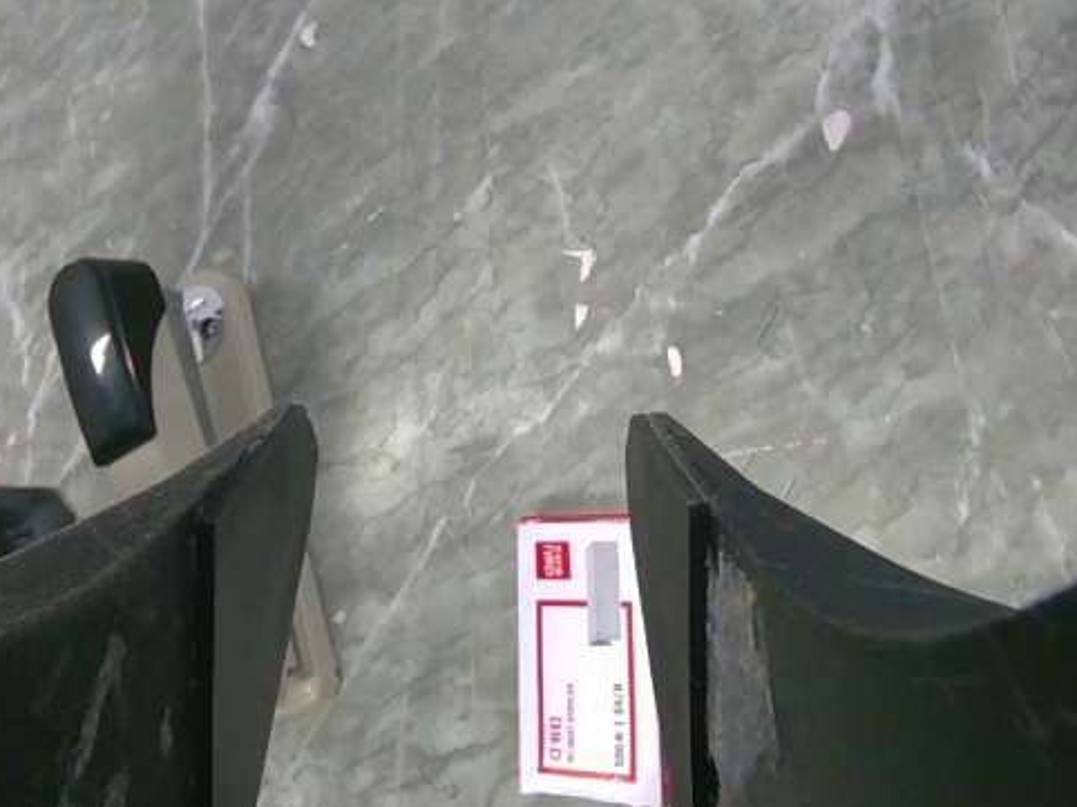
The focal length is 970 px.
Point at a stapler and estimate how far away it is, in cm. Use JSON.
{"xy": [164, 363], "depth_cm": 30.0}
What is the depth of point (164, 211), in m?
0.370
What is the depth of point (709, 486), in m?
0.107
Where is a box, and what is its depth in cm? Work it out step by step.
Pixel: (591, 723)
Edges: (586, 514), (593, 798)
Size in the image = sqrt((593 - 586)^2 + (798 - 514)^2) = 284 px
Physical size ≈ 6.9 cm
Distance = focal length * physical size / size in the image = 970 * 6.9 / 284 = 23.6 cm
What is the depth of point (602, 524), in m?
0.253
